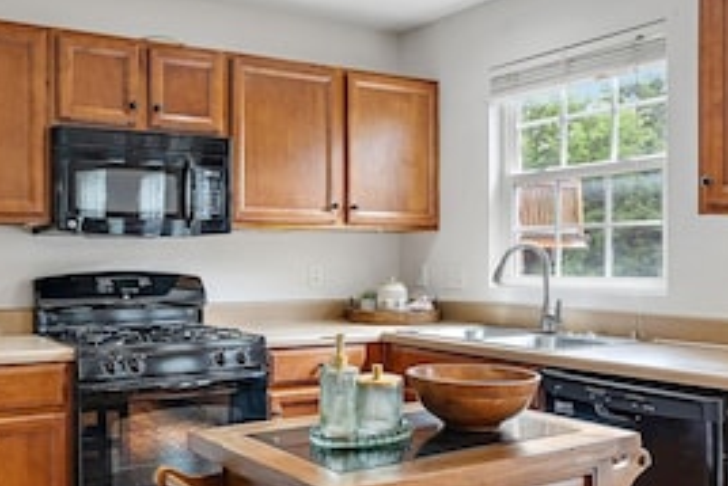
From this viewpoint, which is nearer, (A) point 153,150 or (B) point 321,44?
(A) point 153,150

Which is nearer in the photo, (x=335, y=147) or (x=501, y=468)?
(x=501, y=468)

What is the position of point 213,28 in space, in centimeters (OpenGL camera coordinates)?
(-73, 101, -391)

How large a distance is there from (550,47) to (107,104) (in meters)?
1.90

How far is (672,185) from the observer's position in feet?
10.9

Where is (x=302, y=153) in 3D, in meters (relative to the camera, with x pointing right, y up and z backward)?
(-0.30, 0.40, -3.80)

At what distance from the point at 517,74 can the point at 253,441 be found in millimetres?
2748

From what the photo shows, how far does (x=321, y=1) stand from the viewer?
399 cm

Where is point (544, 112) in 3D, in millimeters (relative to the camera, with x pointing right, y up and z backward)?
(775, 571, -3896)

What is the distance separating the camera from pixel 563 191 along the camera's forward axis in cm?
377

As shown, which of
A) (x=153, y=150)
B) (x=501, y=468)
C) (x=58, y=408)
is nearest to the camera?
(x=501, y=468)

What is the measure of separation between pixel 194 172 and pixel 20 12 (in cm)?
99

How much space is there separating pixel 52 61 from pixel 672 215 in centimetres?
242

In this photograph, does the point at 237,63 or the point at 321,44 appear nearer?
the point at 237,63

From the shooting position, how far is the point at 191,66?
3.45m

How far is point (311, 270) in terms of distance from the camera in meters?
4.22

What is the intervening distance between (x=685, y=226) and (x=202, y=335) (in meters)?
1.87

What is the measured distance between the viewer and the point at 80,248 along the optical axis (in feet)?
11.3

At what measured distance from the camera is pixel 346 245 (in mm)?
4366

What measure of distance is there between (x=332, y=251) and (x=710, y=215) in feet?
6.06

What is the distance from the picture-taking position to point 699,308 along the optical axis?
320 centimetres

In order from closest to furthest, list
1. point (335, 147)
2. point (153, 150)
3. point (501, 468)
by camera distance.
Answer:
point (501, 468), point (153, 150), point (335, 147)

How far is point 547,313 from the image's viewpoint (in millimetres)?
3454
